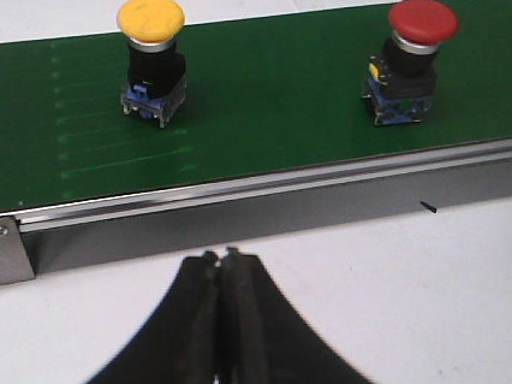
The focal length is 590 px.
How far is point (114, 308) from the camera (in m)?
0.370
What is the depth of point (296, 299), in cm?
38.1
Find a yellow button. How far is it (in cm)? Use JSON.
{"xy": [148, 17], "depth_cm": 33.1}
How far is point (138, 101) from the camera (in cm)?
36.3
